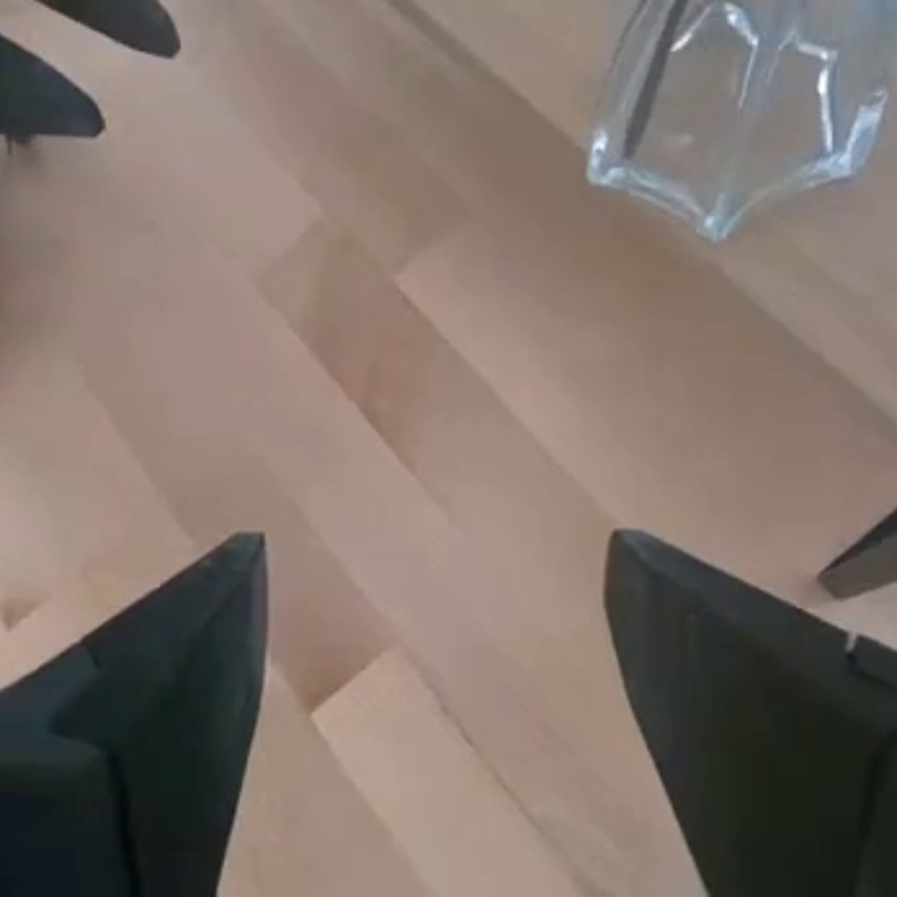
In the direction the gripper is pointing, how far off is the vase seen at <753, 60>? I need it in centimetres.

Around 11.3 cm to go.

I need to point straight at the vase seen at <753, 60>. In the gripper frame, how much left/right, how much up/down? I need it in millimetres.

Move 80 mm right and 68 mm up.

